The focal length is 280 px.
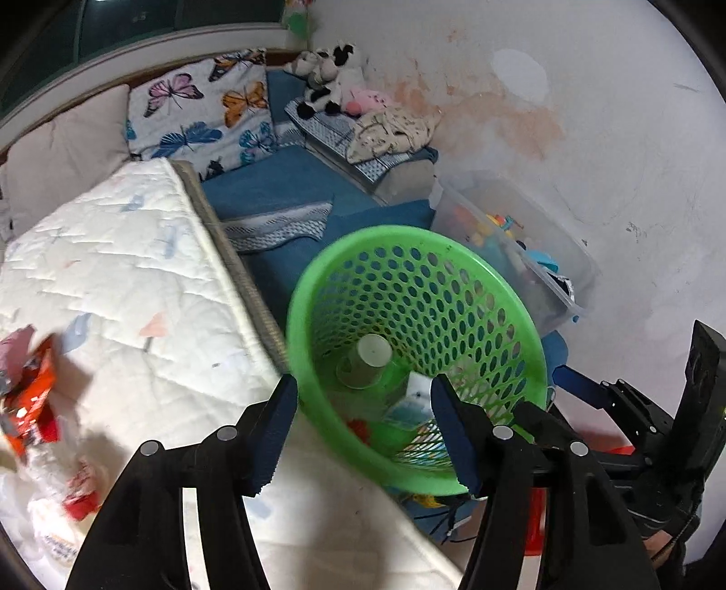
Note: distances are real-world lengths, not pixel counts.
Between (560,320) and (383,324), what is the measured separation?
0.38 metres

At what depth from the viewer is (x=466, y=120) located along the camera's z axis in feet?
2.30

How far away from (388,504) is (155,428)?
0.545 feet

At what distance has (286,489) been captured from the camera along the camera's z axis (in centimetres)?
14.3

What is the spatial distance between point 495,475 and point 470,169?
3.061 ft

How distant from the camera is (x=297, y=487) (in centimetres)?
14.5

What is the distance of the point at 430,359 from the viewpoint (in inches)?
16.75

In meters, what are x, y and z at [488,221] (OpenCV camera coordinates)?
(0.249, -0.172, 0.494)

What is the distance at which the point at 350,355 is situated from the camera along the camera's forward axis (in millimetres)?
402

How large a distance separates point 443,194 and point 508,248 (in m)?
0.19

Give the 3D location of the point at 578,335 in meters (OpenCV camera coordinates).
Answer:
(0.682, 0.085, 0.685)

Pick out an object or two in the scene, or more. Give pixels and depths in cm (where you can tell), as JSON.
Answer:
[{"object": "white mattress", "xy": [113, 272]}, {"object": "green perforated basket", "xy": [317, 290], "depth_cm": 23.3}]

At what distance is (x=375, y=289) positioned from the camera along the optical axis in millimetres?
360

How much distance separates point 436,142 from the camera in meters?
0.83

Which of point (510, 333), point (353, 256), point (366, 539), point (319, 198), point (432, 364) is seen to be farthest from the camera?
point (319, 198)

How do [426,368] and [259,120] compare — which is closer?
[426,368]

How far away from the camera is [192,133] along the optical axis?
0.69 m

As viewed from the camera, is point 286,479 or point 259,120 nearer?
point 286,479
